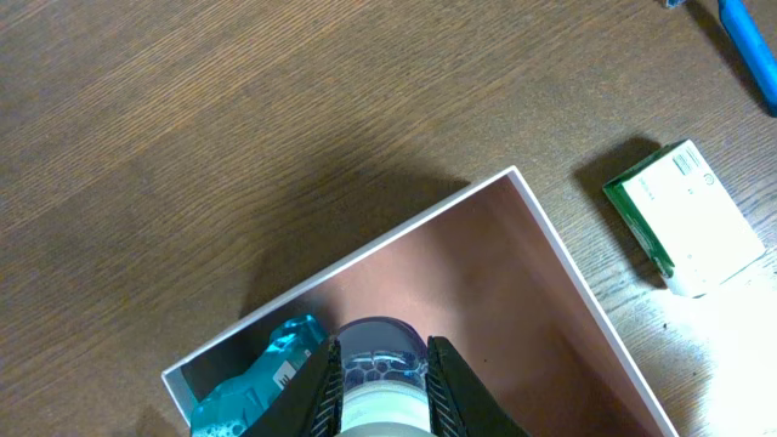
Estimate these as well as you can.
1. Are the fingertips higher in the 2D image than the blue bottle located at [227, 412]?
Yes.
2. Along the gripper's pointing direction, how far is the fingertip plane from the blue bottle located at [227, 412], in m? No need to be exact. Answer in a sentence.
The gripper's remaining advance to be level with the blue bottle located at [227, 412] is 0.03 m.
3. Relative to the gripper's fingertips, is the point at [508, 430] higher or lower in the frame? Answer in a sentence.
In the frame, the point at [508, 430] appears lower than the gripper's fingertips.
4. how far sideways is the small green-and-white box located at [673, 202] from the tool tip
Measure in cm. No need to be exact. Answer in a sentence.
Laterally, the small green-and-white box located at [673, 202] lies away from the gripper tips by 18 cm right.
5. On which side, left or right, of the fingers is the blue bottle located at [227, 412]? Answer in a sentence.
Horizontally, the blue bottle located at [227, 412] is offset from the gripper to the left.
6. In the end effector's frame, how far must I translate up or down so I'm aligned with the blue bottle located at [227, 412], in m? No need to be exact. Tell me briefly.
The gripper should go 0.05 m down.
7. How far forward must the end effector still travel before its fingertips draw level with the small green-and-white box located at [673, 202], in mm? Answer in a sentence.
Depth-wise, along the approach, the small green-and-white box located at [673, 202] lies in front of the fingers by 151 mm.
